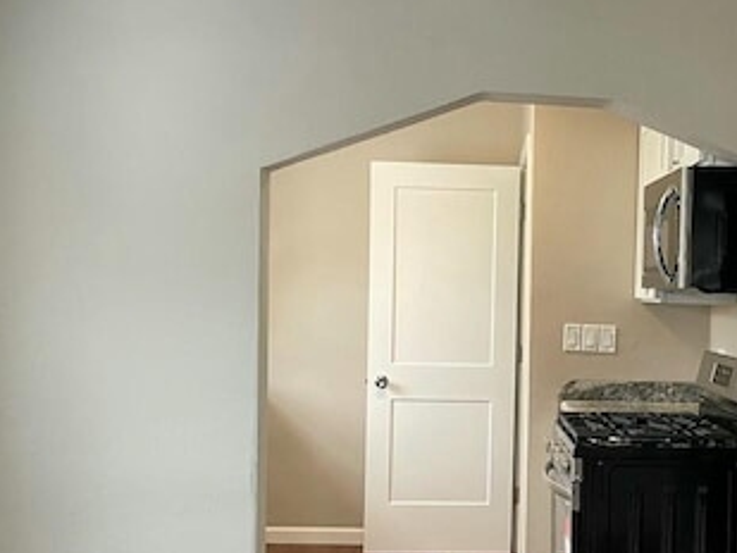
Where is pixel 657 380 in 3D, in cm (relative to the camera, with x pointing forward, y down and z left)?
(444, 45, -125)

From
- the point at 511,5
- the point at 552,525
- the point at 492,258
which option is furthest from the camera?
the point at 492,258

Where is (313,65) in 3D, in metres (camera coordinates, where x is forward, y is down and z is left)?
(3.27, -0.63, 0.16)

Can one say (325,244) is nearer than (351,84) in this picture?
No

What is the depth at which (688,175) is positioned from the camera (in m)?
3.47

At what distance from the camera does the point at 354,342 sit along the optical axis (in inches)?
230

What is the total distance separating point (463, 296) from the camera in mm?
5483

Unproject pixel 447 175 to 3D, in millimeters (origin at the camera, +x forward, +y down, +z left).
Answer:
(5490, -522, -413)

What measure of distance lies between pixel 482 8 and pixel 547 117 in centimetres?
144

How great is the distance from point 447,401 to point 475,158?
1364 mm

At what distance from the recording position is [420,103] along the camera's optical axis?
3236mm

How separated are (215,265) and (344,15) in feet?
2.78

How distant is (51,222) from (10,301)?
266 mm

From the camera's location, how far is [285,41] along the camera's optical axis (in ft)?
10.7

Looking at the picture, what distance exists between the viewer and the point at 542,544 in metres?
4.45

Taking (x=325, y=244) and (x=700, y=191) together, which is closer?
(x=700, y=191)

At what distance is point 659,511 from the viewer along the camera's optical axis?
3.32 meters

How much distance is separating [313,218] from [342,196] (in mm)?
196

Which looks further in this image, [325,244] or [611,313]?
[325,244]

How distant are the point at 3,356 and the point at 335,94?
1269mm

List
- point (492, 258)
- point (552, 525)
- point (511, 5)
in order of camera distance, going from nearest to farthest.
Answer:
point (511, 5) < point (552, 525) < point (492, 258)

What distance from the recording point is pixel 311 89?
3267 mm

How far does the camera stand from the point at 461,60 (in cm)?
323
